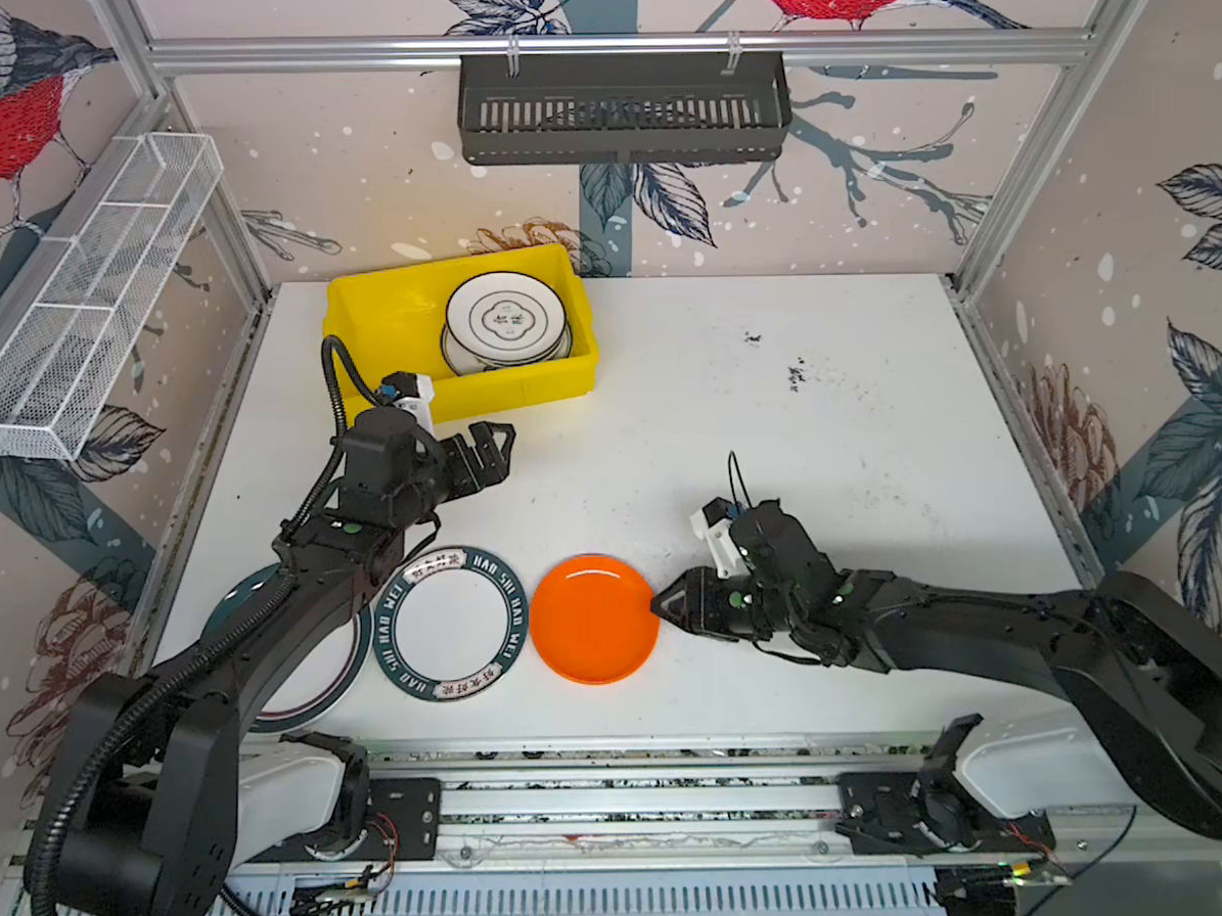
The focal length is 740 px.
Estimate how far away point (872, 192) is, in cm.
117.3
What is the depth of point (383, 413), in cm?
70.2
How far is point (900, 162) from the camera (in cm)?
112.9
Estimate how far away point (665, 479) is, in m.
1.01
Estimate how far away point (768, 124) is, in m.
0.96
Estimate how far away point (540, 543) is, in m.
0.95
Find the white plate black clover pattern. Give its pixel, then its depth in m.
(500, 315), 1.129 m
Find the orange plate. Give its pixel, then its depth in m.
(588, 625), 0.867 m
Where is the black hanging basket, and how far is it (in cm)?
(622, 109), 108.7 cm
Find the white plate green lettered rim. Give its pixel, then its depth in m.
(454, 609), 0.890 m
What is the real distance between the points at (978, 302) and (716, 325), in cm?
47.8
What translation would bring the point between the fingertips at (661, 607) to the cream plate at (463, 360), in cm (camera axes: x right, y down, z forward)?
-26.5, -28.3, 24.6
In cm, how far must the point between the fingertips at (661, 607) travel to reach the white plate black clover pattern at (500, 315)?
49.0
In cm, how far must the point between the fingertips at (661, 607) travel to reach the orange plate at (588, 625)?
8.7
